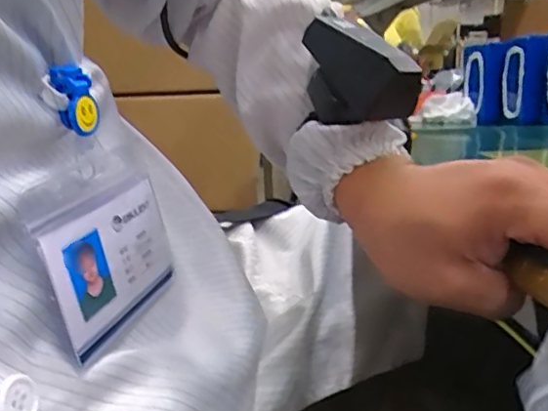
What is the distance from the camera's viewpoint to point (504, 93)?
104.5 centimetres

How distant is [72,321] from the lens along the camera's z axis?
24.4 cm

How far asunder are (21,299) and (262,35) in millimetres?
205

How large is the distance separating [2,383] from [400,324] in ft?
1.236

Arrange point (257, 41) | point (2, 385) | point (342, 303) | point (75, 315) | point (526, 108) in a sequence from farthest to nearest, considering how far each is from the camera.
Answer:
point (526, 108) → point (342, 303) → point (257, 41) → point (75, 315) → point (2, 385)

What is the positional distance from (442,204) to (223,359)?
0.143 m

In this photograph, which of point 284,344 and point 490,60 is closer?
point 284,344

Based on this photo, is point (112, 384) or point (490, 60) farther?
point (490, 60)

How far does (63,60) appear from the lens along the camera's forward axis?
0.245m

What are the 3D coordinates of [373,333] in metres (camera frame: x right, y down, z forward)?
(0.093, 0.119, 0.532)

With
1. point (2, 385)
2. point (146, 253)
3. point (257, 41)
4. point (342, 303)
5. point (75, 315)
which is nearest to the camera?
point (2, 385)

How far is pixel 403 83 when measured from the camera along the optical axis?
0.271m

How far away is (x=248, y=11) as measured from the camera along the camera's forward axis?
337 millimetres

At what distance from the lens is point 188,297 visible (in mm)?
347

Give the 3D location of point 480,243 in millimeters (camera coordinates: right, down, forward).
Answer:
(90, 17, 250)

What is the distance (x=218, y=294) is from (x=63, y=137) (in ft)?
0.481

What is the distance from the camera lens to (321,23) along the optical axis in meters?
0.305

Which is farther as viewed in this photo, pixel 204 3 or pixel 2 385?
pixel 204 3

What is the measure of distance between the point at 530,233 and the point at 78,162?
19.9 centimetres

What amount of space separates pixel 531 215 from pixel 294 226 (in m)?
0.320

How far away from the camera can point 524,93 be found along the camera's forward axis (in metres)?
1.022

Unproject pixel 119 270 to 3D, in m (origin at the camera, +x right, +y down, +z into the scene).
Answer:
(-0.075, 0.032, 0.275)

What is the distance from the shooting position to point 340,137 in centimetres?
30.1
